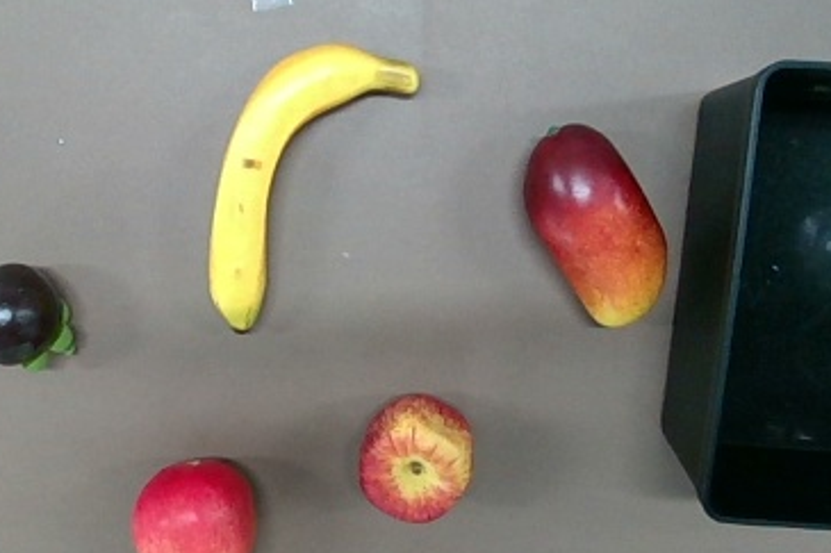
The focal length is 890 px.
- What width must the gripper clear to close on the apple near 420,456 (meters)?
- About 0.064m across.
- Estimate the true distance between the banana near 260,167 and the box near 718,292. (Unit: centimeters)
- Roughly 25.9cm in a straight line.
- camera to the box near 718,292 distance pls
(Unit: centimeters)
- Close to 46.5cm.
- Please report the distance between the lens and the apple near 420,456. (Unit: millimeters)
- The camera is 507mm from the apple near 420,456.
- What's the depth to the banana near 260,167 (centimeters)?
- Around 51.4cm.
